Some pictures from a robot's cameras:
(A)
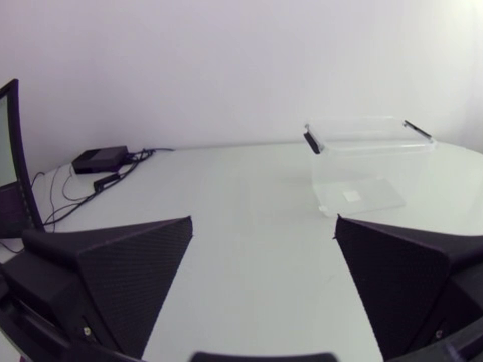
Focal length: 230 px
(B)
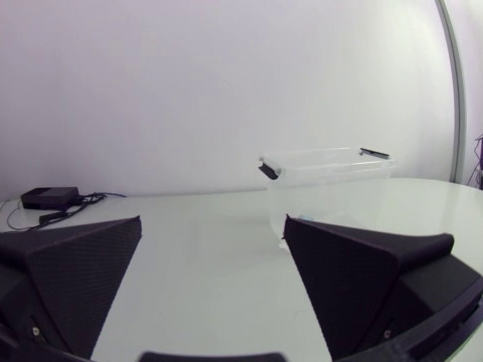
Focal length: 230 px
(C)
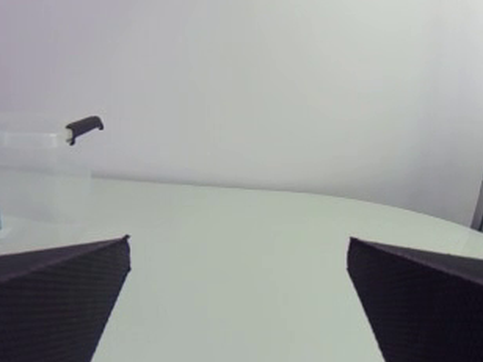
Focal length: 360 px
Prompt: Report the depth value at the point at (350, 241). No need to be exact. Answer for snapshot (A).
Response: 10 cm

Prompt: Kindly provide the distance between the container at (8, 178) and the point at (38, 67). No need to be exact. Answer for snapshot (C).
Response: 49 cm

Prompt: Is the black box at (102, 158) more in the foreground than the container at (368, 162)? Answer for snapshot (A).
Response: no

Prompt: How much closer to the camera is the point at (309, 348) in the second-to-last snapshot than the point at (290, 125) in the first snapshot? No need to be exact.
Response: 57 cm

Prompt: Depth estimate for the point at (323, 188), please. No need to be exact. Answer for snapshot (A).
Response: 56 cm

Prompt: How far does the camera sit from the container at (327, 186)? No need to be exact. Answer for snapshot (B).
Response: 39 cm

